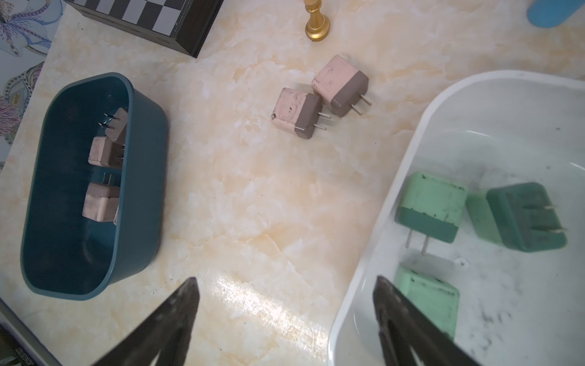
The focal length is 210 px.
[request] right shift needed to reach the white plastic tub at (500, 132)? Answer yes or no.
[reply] yes
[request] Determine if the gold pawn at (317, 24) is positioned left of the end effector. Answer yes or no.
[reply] no
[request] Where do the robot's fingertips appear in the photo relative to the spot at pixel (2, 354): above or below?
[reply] above
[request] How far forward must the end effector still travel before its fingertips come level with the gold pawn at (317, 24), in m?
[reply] 0.224 meters
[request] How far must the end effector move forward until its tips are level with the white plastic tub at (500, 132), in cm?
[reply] 12.3 centimeters
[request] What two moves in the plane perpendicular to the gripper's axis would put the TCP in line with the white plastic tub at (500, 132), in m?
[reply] right 0.193 meters, up 0.040 meters
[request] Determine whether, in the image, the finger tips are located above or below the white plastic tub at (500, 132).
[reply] below
